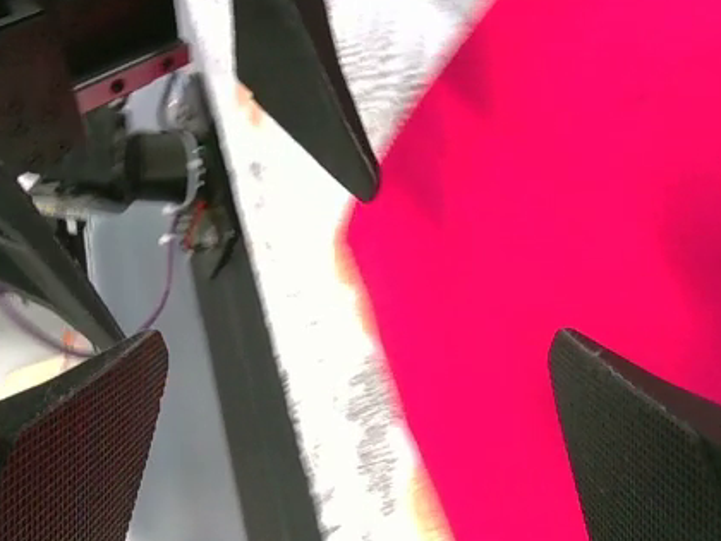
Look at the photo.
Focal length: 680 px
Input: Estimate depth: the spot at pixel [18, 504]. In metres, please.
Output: ~0.087 metres
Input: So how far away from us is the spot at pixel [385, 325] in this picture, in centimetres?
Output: ~32.2 centimetres
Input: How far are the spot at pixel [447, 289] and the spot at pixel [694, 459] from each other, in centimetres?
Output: ~20.3 centimetres
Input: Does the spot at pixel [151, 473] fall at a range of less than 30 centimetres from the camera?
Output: No
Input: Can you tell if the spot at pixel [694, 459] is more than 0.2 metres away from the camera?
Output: No
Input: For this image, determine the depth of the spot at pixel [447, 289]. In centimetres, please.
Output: ~28.6 centimetres
